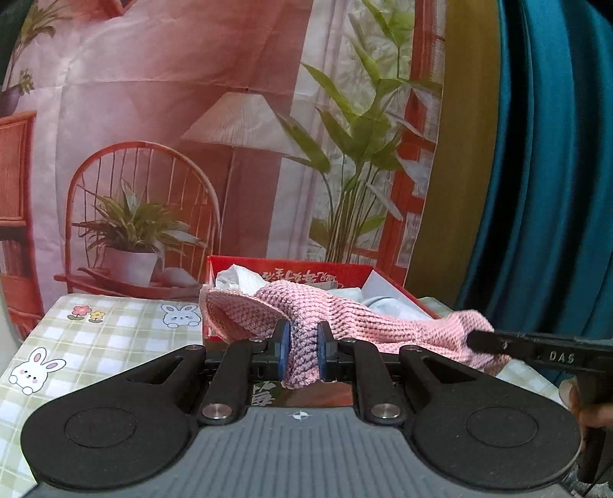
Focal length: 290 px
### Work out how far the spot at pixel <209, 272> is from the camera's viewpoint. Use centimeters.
39.0

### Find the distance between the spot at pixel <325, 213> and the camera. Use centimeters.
65.6

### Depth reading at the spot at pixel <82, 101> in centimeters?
43.4

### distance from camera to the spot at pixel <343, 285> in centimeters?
52.6

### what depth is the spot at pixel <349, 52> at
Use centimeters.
53.0

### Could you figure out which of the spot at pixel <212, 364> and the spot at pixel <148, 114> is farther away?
spot at pixel <148, 114>

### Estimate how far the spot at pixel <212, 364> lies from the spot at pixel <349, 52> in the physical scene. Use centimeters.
69.2

